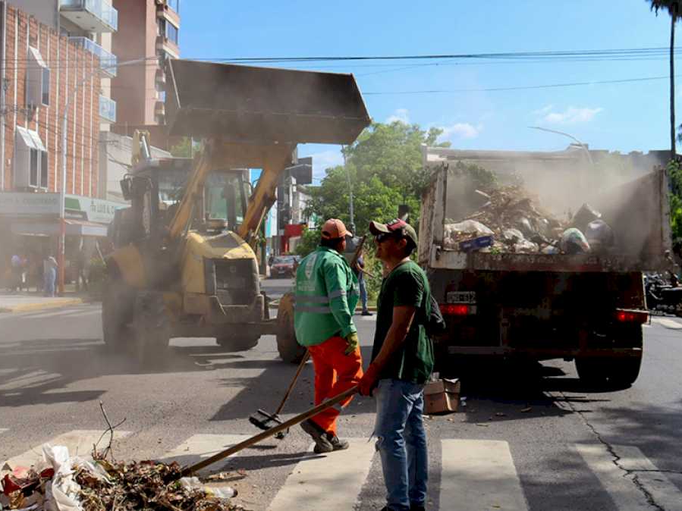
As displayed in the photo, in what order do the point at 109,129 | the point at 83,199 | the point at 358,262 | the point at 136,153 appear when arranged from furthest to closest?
the point at 109,129
the point at 83,199
the point at 358,262
the point at 136,153

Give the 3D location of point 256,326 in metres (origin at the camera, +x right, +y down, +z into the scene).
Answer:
(-1.22, 1.02, 11.80)

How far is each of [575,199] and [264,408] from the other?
17.9 ft

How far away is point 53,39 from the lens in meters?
39.1

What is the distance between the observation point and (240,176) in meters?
12.9

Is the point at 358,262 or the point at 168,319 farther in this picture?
the point at 358,262

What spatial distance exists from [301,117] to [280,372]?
3426mm

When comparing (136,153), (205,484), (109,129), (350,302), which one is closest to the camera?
(205,484)

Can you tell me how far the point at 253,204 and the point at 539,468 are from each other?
735cm

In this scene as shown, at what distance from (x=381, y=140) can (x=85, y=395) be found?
2067 inches

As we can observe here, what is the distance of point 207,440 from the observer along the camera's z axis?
22.7 ft

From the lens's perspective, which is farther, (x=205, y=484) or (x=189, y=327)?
(x=189, y=327)

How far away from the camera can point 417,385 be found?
469 centimetres

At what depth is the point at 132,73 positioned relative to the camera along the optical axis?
190 ft

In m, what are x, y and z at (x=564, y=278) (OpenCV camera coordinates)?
(2.45, 0.25, 9.06)

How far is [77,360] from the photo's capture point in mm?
12477

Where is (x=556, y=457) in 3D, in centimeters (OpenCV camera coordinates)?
(169, 159, 649)

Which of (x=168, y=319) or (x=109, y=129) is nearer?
(x=168, y=319)

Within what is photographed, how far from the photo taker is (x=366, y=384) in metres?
4.61

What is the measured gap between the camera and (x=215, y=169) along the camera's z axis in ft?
39.4

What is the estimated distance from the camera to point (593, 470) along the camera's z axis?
6.07 m

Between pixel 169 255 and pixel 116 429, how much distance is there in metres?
5.38

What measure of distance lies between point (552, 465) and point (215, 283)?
6.58 metres
